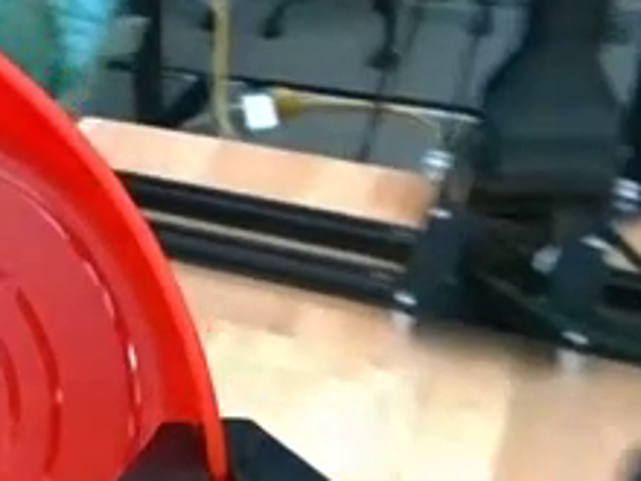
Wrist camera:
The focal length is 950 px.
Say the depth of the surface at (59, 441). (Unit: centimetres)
14.1
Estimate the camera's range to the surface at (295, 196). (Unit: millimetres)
797
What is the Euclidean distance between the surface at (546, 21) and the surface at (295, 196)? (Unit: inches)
11.7
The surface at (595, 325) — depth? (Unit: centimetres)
65.5
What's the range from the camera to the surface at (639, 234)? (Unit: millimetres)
767
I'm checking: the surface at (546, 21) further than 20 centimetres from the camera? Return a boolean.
true
